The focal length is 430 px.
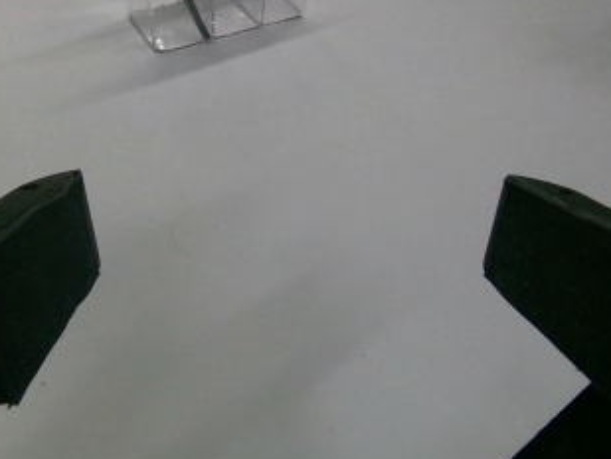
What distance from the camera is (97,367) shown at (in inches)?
6.52

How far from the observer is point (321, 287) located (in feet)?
0.672

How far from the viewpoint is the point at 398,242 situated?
0.751 ft

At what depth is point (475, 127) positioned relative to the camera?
0.966 feet

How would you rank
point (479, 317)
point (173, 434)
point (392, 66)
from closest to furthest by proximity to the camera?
point (173, 434) < point (479, 317) < point (392, 66)

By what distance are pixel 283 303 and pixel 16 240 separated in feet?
0.463

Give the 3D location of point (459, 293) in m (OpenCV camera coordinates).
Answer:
(0.074, 0.031, 0.216)

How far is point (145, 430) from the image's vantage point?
6.12 inches

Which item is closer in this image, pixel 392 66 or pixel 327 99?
pixel 327 99

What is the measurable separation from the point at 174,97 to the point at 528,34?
303mm

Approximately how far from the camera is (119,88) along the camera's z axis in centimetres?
26.3

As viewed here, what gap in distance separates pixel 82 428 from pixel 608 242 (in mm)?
169

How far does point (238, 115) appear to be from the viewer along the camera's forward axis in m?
0.266

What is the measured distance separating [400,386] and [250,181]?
128 millimetres

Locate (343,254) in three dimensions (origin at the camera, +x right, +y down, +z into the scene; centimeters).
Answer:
(1.8, 1.2, 21.9)

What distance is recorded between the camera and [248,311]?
0.192 metres

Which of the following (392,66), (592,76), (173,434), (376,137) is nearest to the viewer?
(173,434)

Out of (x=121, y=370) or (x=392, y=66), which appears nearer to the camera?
(x=121, y=370)

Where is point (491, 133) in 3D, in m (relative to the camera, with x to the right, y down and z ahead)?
(0.121, -0.063, 0.293)

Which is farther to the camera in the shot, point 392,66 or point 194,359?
point 392,66

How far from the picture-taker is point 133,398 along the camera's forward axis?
161 mm

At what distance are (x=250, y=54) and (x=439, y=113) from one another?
13.8cm

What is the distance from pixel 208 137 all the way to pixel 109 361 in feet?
0.453
